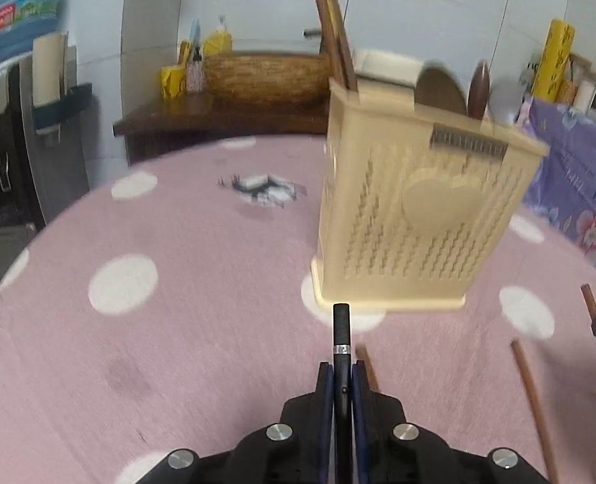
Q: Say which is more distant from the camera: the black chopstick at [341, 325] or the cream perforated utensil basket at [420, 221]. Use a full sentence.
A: In this photo, of the black chopstick at [341, 325] and the cream perforated utensil basket at [420, 221], the more distant one is the cream perforated utensil basket.
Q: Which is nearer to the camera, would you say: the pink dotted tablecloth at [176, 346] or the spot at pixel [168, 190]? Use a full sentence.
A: Of the pink dotted tablecloth at [176, 346] and the spot at pixel [168, 190], the lower depth value goes to the pink dotted tablecloth at [176, 346].
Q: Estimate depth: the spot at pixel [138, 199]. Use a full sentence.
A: From the lens, the spot at pixel [138, 199] is about 363 millimetres away.
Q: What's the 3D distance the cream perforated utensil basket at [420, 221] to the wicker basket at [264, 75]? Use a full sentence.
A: The straight-line distance between the cream perforated utensil basket at [420, 221] and the wicker basket at [264, 75] is 645 millimetres.
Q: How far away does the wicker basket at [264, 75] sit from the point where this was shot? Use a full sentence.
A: The camera's distance to the wicker basket at [264, 75] comes out to 682 millimetres.
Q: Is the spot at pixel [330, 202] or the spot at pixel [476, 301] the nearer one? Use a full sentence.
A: Of the spot at pixel [330, 202] and the spot at pixel [476, 301], nearest the camera position is the spot at pixel [330, 202].
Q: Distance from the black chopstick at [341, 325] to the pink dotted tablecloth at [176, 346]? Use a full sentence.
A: From the pink dotted tablecloth at [176, 346] to the black chopstick at [341, 325] it is 128 millimetres.
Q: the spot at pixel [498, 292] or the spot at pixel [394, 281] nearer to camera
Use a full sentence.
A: Weighing the spot at pixel [498, 292] against the spot at pixel [394, 281] for camera distance, the nearer is the spot at pixel [394, 281].
